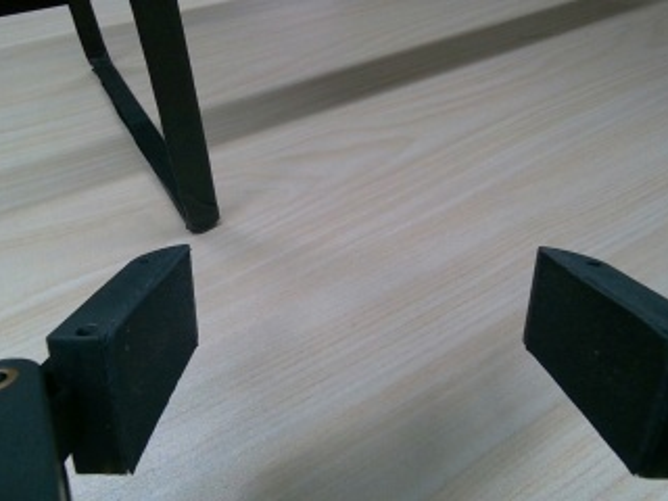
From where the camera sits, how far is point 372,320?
0.146 meters

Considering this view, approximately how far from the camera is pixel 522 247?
0.559 ft

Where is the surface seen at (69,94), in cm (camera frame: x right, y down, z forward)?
(-15.4, -9.1, 25.9)

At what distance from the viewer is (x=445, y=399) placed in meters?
0.127

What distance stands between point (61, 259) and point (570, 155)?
222 millimetres

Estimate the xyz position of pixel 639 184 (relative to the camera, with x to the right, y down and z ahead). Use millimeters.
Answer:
(131, -28, 197)

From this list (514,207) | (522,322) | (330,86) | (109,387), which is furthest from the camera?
(330,86)

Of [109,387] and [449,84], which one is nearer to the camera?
[109,387]

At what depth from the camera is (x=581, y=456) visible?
11.6 cm

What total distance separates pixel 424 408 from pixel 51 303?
0.125 metres

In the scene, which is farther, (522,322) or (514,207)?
(514,207)

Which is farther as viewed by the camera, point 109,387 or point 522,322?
point 522,322

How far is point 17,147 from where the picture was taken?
21.9 cm

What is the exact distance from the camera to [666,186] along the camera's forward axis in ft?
0.641

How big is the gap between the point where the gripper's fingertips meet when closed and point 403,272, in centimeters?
5.1

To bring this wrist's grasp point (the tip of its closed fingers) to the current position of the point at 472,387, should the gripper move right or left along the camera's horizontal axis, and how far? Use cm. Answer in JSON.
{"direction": "right", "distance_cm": 3.3}

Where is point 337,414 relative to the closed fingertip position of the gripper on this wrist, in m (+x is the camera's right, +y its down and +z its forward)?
(-0.006, 0.037, 0.010)

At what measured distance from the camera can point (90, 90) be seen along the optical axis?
0.264 metres

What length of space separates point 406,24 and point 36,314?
31.0cm

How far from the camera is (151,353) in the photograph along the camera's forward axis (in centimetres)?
7.4

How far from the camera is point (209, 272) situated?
16.1cm

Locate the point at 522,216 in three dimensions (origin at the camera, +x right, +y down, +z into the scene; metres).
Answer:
(0.075, -0.014, 0.183)

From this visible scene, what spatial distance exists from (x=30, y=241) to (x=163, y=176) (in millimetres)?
57

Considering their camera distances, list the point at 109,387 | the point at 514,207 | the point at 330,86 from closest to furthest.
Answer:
the point at 109,387, the point at 514,207, the point at 330,86

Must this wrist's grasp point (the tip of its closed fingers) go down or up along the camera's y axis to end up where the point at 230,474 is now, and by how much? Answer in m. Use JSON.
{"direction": "down", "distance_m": 0.049}

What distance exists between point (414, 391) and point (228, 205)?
0.349 feet

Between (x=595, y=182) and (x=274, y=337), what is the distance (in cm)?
15.4
